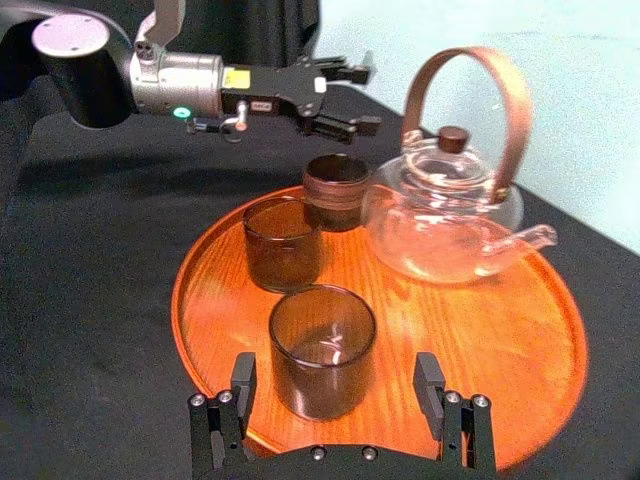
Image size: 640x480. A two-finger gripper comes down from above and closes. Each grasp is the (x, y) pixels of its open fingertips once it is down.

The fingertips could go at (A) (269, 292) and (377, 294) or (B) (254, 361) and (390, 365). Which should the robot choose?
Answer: B

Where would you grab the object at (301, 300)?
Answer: [[255, 350], [389, 353]]

